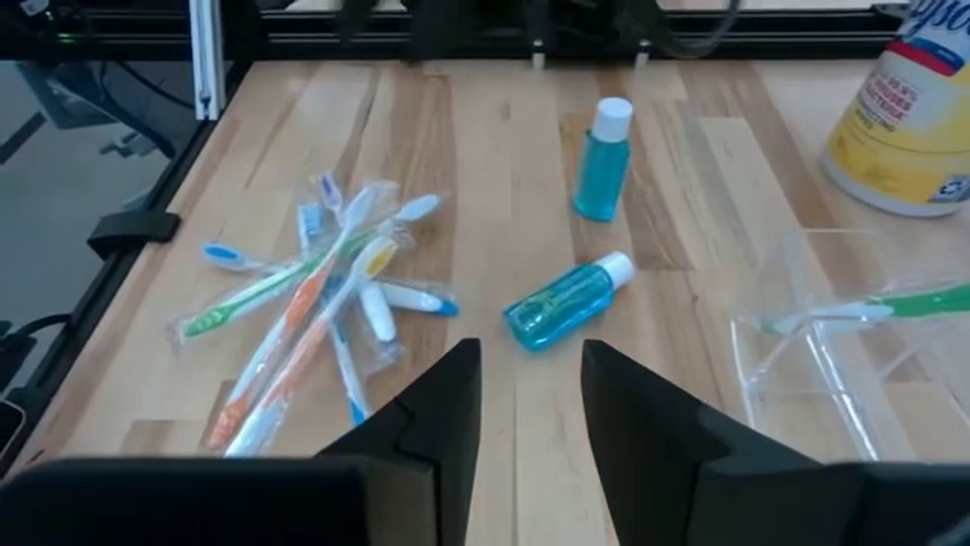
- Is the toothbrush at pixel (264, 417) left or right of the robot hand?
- left
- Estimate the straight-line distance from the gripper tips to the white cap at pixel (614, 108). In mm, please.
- ~250 millimeters
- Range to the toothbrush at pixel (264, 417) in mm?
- ~281 millimeters
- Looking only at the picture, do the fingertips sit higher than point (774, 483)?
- yes
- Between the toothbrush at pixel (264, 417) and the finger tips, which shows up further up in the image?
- the finger tips
